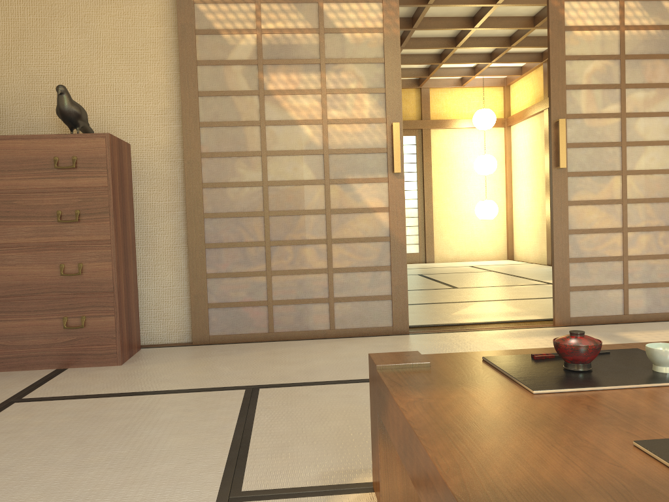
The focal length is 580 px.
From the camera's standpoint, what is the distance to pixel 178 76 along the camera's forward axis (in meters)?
3.52

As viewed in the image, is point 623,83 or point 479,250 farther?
point 479,250

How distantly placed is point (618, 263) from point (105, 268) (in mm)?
3063

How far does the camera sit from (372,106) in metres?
3.52

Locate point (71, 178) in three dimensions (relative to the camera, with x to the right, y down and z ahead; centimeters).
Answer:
(-133, -37, 293)

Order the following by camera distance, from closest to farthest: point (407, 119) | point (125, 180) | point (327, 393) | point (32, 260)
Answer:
point (327, 393) < point (32, 260) < point (125, 180) < point (407, 119)

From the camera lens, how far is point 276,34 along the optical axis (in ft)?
11.3

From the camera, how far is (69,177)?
2925 mm

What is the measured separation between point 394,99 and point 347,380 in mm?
1811

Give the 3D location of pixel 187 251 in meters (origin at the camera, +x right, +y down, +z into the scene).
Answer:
(-0.91, 0.00, 3.57)

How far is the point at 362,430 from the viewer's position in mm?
1920

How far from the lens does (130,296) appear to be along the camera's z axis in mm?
3202

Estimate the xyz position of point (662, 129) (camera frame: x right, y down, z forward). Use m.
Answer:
(2.08, -0.77, 3.67)

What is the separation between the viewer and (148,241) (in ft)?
11.6

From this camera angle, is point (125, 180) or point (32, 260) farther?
point (125, 180)

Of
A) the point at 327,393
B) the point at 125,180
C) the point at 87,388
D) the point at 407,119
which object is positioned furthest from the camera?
the point at 407,119

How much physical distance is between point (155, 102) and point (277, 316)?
1490mm

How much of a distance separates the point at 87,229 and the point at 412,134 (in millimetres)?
7346

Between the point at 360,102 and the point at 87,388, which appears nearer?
the point at 87,388

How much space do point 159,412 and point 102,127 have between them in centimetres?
202

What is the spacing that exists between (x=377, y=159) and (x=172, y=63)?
1.38 meters

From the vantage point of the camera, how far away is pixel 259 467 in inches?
65.0

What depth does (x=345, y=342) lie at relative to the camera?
3.36 metres
